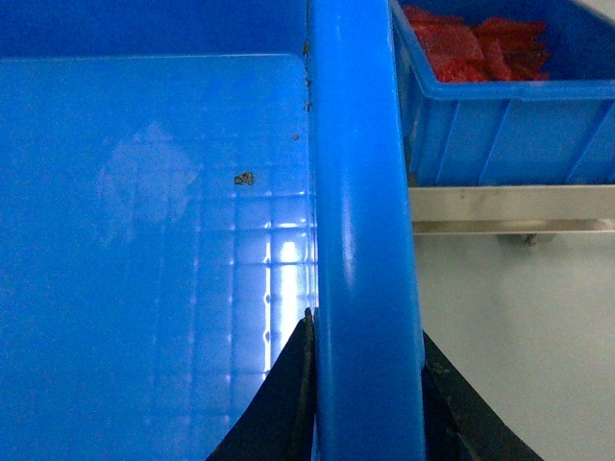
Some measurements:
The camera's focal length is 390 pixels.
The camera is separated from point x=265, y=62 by 27.7 cm.
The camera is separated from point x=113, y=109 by 26.4 cm.
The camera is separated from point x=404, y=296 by 6.8 cm.
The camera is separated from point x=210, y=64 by 27.5 cm.
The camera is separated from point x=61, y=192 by 23.9 cm.
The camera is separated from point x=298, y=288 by 23.2 cm.
